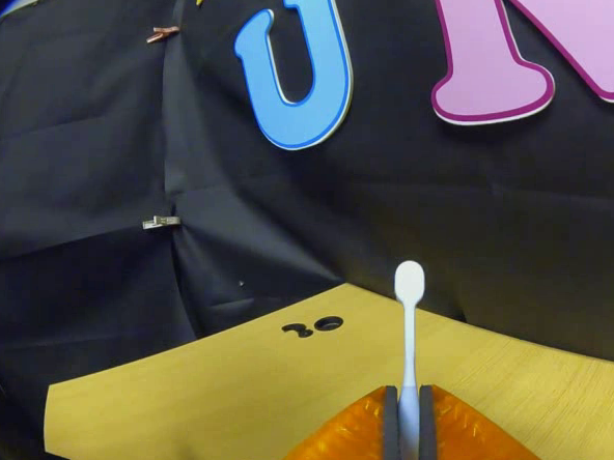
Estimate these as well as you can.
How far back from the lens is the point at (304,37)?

40.2 cm.

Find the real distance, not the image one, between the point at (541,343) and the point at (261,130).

59.2 cm.

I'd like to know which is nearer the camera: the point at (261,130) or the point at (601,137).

The point at (601,137).

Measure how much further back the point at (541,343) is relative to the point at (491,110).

6.9 cm.

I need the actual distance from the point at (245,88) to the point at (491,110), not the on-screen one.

50.4 cm.

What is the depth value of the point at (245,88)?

60.1 cm.

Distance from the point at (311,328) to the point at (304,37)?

52.0 cm.

